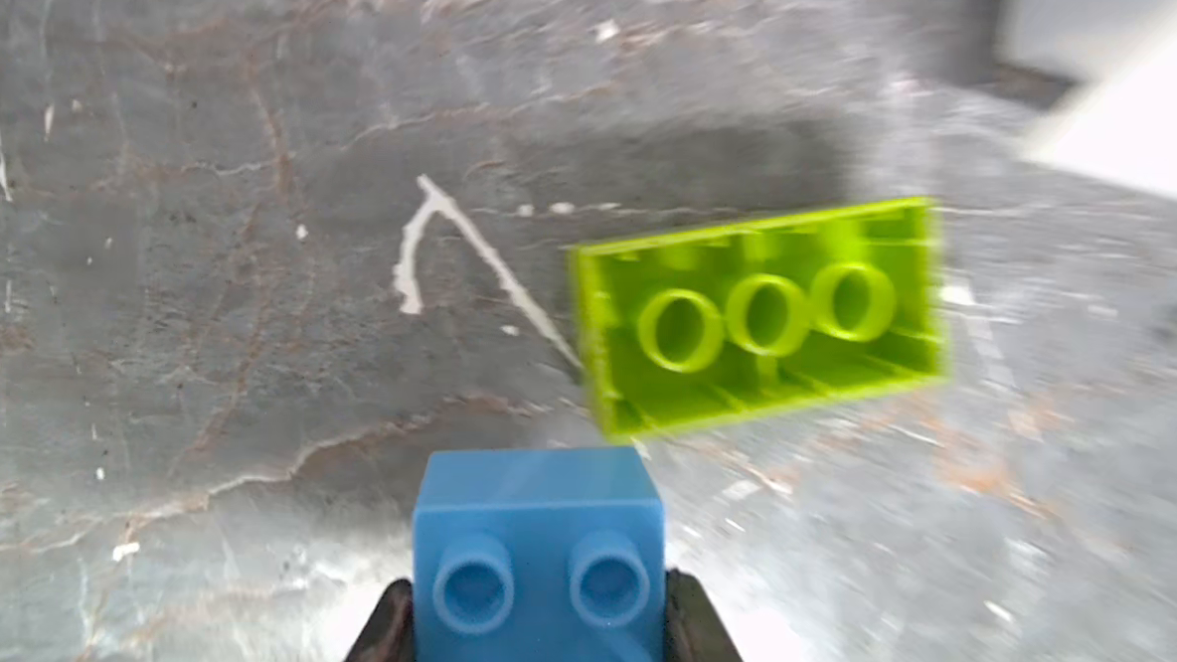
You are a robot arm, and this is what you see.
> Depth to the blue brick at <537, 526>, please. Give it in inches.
3.2
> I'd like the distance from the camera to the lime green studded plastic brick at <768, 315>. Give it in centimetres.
12.0
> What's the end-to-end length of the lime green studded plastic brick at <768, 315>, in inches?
2.5
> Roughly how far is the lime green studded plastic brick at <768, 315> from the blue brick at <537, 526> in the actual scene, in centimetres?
6.0
